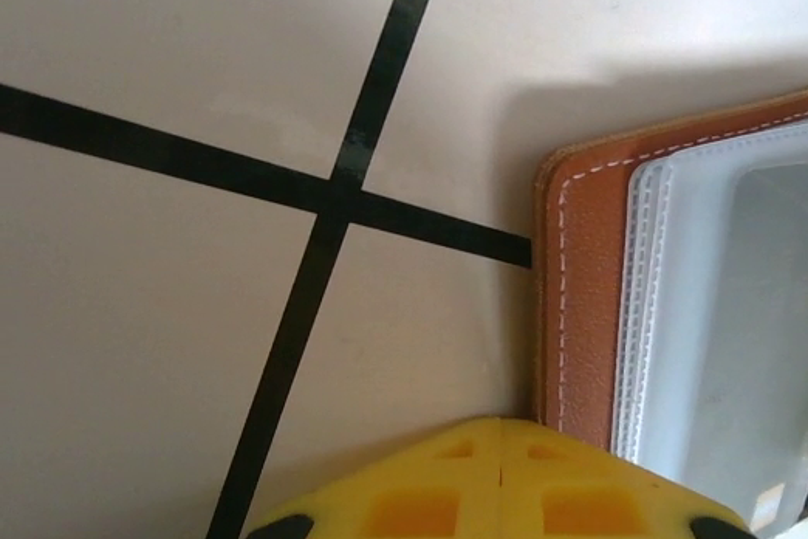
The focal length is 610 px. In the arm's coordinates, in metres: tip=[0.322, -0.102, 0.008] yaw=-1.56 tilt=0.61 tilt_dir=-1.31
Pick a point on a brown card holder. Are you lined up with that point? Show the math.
Brown card holder: pixel (582, 181)
Going straight down, the gripper lands at: (501, 447)
Gap right in the picture ≈ 0.005 m
Gap up in the picture ≈ 0.043 m
Picture right, in the arm's axes = (cos(yaw), sin(yaw)) = (cos(-1.56), sin(-1.56)) = (0.011, -1.000)
Picture up, in the arm's axes = (-sin(yaw), cos(yaw)) = (1.000, 0.011)
Move = gap right × picture right + gap up × picture up = 0.005 × (0.011, -1.000) + 0.043 × (1.000, 0.011) = (0.043, -0.005) m
Goal = tip + move = (0.322, -0.102) + (0.043, -0.005) = (0.365, -0.107) m
Length of the move = √(0.043² + (-0.005)²) = 0.043 m
Lined up (within 0.02 m)? 0.043 ≥ 0.02, so no
